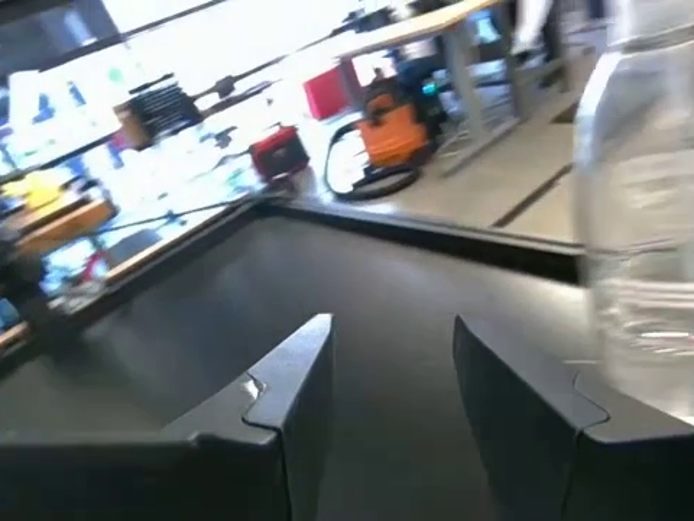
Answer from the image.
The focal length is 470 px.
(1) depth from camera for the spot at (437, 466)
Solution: 0.267 metres
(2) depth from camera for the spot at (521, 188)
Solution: 2.399 metres
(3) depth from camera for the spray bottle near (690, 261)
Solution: 0.150 metres
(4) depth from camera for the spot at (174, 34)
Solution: 3.858 metres
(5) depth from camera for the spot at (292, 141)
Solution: 3.907 metres
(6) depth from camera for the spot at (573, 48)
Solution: 3.460 metres
